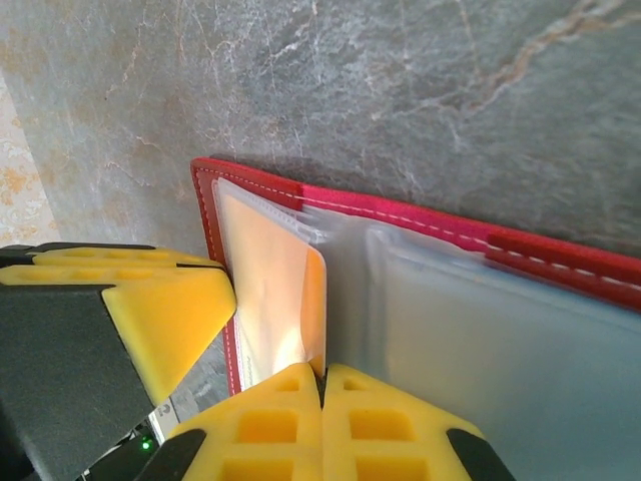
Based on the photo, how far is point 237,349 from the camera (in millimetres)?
142

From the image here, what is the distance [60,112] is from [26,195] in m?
0.295

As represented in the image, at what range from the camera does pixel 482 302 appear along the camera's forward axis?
0.065 m

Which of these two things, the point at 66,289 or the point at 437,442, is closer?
the point at 437,442

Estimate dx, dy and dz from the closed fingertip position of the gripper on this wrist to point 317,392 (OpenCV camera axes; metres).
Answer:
(-0.002, -0.004, -0.016)

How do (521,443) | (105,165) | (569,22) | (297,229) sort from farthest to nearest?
1. (105,165)
2. (297,229)
3. (521,443)
4. (569,22)

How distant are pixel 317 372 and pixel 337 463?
0.111 ft

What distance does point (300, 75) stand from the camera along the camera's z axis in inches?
3.30

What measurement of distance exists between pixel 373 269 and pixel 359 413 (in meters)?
0.027

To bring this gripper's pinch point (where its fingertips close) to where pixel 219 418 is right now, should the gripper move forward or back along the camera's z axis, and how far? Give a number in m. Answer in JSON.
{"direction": "back", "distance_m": 0.027}

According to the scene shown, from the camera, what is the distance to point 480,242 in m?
0.063

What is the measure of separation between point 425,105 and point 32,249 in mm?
141

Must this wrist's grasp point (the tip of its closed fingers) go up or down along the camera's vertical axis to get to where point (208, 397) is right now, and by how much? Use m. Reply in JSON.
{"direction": "down", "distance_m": 0.057}

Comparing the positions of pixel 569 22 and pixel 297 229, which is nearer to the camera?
pixel 569 22

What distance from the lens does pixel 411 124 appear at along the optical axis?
0.223 ft

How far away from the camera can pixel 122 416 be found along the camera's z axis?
10.4 centimetres

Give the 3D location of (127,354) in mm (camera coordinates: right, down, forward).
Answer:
(-52, 31, 102)

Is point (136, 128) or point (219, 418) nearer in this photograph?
point (219, 418)

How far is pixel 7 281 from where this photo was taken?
9.9 centimetres

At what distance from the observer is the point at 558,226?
56mm

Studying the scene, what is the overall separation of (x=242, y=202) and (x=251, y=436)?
0.060 meters

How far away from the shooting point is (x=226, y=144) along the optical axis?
11.6cm

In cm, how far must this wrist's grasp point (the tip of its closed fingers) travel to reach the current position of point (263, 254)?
3.7

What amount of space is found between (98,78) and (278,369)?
0.162m

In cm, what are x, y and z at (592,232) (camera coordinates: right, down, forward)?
(3.6, -0.1, 5.3)

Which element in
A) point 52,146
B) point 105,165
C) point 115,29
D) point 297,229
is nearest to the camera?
point 297,229

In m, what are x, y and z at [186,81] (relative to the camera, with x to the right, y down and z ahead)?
(-0.043, -0.048, 0.121)
